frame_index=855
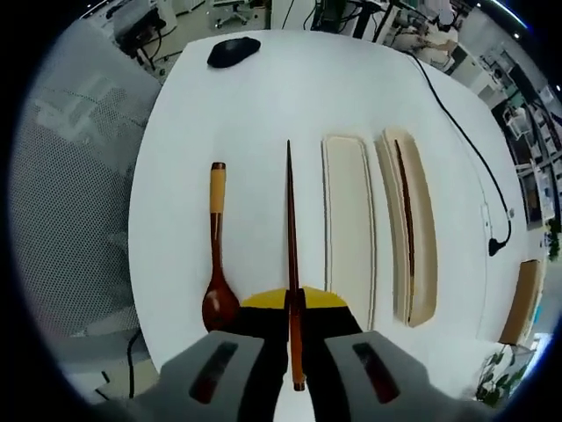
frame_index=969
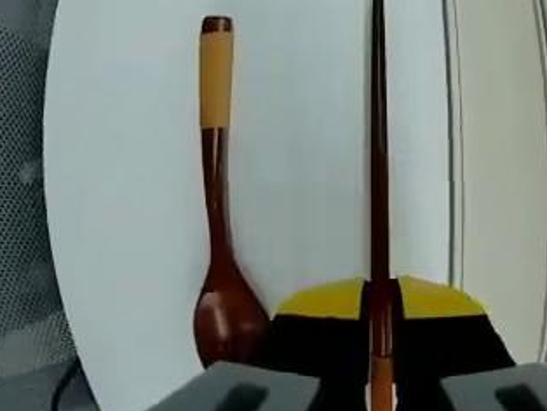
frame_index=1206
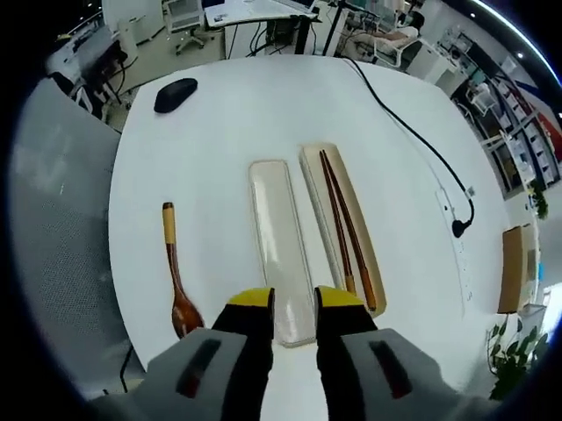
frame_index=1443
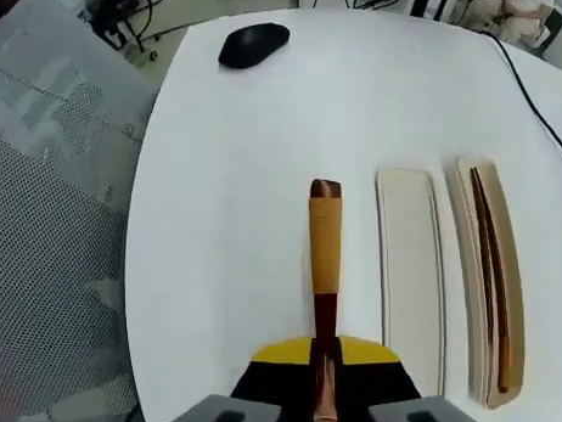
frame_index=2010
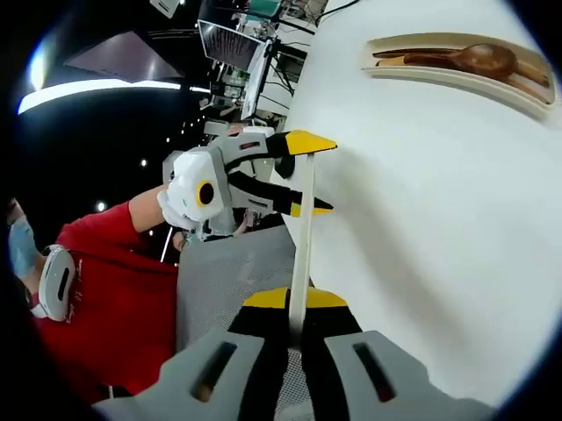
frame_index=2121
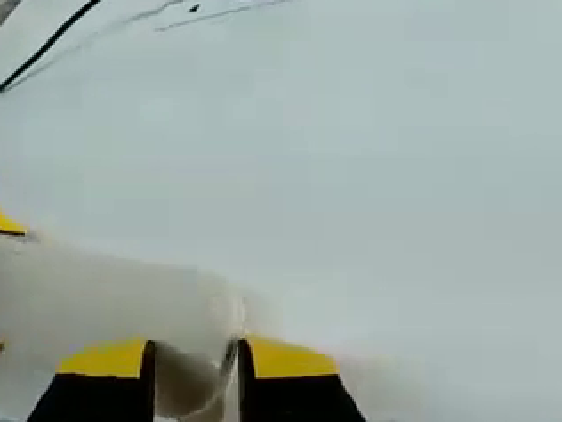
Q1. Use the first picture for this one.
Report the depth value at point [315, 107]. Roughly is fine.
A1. 0.22 meters

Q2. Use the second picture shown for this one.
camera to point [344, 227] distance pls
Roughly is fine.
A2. 0.16 meters

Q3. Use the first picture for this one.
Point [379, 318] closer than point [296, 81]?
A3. yes

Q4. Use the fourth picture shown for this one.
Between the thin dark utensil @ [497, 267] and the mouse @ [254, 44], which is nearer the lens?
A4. the thin dark utensil

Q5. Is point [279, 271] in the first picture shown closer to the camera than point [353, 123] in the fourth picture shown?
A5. yes

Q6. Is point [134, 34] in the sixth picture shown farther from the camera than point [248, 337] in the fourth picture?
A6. yes

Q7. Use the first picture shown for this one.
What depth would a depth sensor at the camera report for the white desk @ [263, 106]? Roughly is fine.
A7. 0.22 meters

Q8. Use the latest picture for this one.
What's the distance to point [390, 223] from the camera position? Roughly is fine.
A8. 0.15 meters

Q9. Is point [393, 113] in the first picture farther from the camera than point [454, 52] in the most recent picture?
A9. yes

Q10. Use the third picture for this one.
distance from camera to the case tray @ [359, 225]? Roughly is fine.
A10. 0.22 meters

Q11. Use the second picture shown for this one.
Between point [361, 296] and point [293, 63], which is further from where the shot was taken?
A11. point [293, 63]

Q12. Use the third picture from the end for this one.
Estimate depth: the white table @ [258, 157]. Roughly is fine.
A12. 0.24 meters

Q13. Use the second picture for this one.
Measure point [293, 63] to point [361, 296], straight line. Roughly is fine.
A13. 0.11 meters

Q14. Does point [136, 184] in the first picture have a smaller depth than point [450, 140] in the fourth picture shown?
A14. yes

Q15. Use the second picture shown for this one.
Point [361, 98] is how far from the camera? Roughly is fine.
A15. 0.16 meters

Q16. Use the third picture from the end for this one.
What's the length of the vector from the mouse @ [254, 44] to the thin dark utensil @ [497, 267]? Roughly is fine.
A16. 0.37 meters

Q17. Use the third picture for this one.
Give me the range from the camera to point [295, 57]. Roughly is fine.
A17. 0.38 meters

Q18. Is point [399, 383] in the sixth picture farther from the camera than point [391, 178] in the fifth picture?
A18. no

